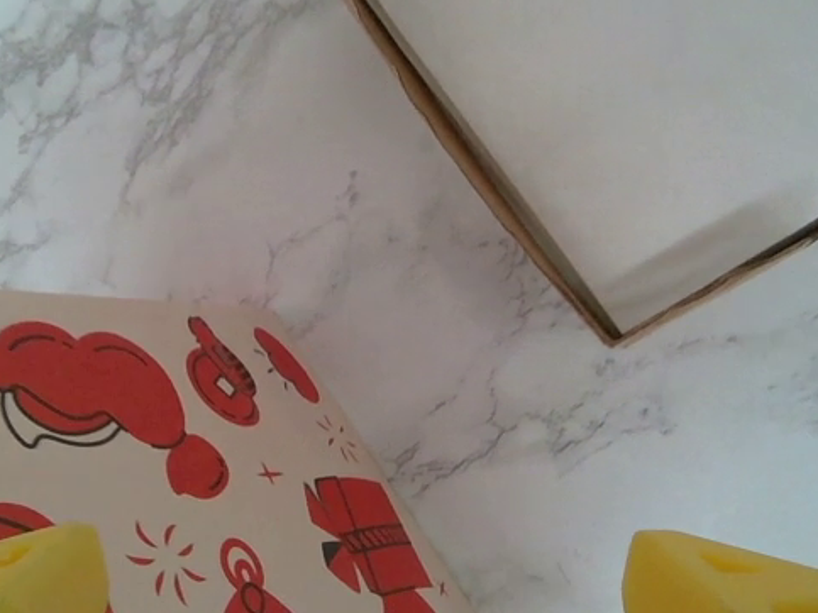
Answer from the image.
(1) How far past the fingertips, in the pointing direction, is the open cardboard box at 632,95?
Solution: 16.5 cm.
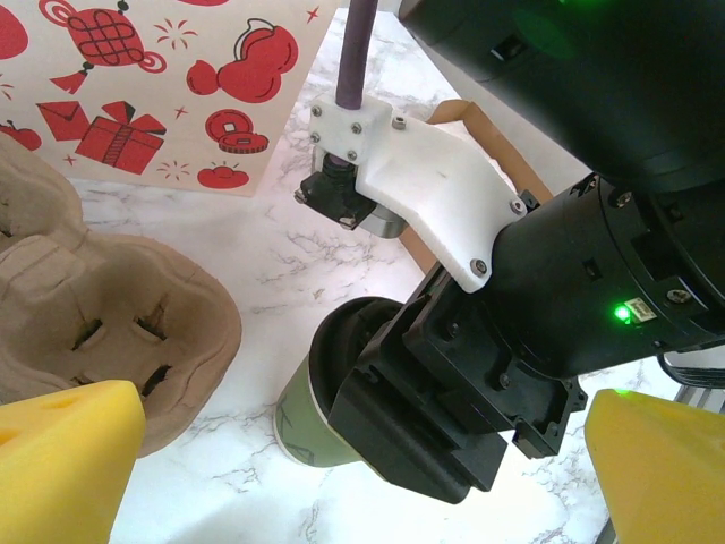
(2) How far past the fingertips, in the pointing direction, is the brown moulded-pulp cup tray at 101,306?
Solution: 14.1 cm.
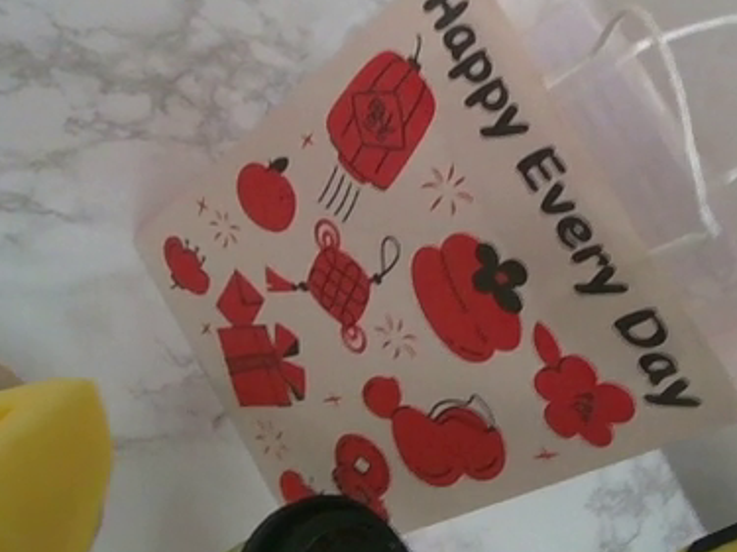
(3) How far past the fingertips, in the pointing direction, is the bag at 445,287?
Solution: 19.8 cm.
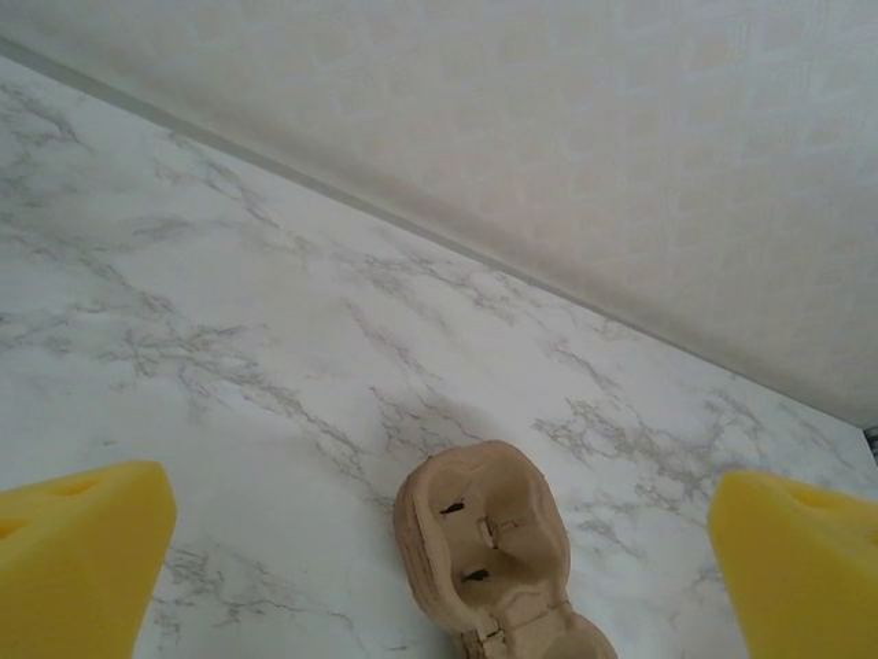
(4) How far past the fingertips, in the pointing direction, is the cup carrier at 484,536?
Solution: 18.1 cm.
